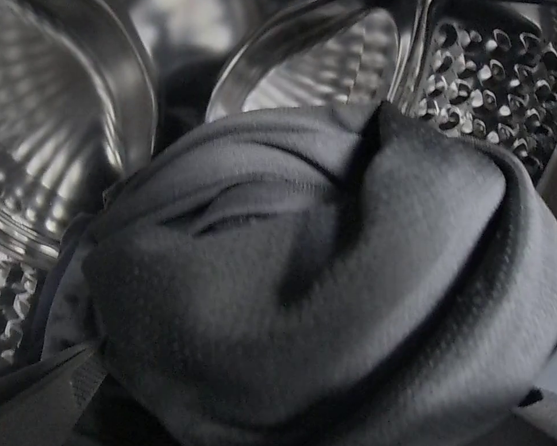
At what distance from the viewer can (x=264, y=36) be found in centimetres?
19.5

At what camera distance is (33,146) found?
0.190m

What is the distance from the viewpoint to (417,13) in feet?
0.819

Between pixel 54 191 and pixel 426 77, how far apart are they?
385 millimetres

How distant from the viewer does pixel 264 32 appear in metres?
0.193

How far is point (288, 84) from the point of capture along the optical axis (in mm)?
238

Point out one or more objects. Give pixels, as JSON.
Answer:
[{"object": "dark grey garment", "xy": [315, 279]}]

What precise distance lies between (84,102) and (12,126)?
0.223 feet

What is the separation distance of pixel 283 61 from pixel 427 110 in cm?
17.2

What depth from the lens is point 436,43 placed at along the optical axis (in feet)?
0.841

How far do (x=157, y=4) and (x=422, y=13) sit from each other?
0.851 feet

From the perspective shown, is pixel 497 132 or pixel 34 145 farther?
pixel 497 132

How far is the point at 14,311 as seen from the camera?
0.178 metres

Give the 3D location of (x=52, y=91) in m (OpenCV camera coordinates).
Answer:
(-0.167, -0.096, 0.170)

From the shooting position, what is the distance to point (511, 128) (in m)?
0.217

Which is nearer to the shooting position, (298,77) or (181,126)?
(181,126)

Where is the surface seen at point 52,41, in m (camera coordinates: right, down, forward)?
(-0.156, -0.125, 0.148)

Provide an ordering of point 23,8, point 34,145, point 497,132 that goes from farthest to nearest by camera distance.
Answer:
point 497,132 → point 34,145 → point 23,8
